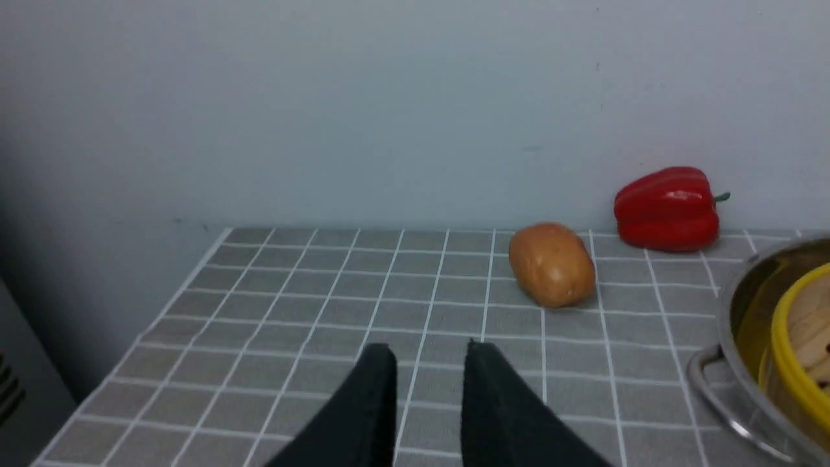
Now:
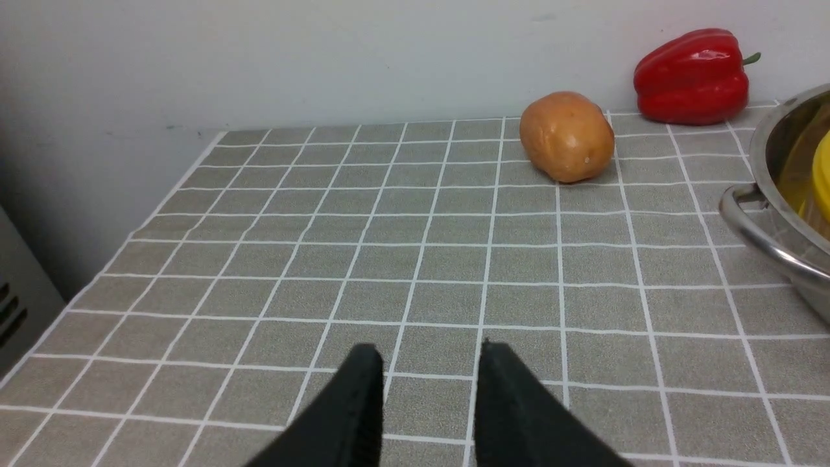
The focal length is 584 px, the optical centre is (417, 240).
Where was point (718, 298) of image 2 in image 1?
[688, 439]
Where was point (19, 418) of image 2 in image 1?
out of view
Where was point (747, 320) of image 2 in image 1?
[714, 463]
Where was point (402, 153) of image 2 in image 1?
[398, 262]
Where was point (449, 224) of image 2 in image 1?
[441, 344]
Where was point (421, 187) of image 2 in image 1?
[415, 301]
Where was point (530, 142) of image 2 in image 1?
[517, 267]
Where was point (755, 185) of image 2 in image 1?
[719, 348]
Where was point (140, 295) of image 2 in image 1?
[147, 403]
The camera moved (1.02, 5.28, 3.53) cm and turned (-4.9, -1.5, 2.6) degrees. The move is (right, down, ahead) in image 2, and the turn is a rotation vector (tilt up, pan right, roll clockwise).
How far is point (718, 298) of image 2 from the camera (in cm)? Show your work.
Same point in image 1: (688, 439)
Lens distortion: small
Corrected for the turn = (688, 439) rotated by (4.9, 1.5, -2.6) degrees = (708, 374)
Parallax in y = 374 - 298 = 76 px
Pixels from centre = 374 - 240 = 134 px
Depth = (focal length * move down - pixels from centre * move ahead) / parallax = (584 * 5.28 - 134 * 3.53) / 76 = (3083.52 - 473.02) / 76 = 2610.5 / 76 = 34.3 cm
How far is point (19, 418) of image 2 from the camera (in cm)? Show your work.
Same point in image 1: out of view, so can't triangulate
Estimated depth ≈ 33.0 cm
